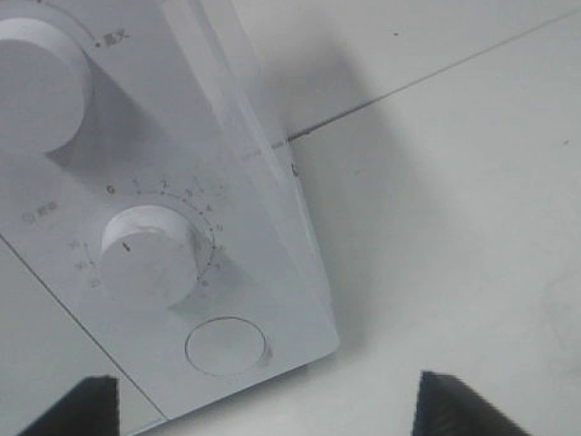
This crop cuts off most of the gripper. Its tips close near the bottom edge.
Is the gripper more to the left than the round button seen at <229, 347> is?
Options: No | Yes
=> No
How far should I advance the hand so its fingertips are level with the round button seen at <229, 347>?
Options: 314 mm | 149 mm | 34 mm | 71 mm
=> 149 mm
